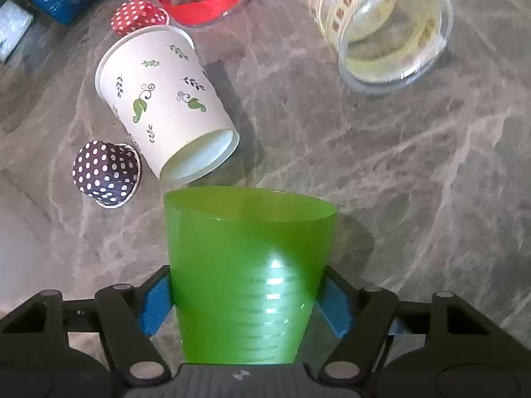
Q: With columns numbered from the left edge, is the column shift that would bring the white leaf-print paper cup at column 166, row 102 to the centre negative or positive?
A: positive
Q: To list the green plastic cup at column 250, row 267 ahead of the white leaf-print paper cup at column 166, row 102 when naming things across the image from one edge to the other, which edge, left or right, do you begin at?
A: right
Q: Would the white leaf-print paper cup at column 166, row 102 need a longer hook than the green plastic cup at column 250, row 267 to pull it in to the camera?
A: yes
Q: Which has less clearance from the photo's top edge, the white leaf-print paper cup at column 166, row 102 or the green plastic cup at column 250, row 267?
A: the white leaf-print paper cup
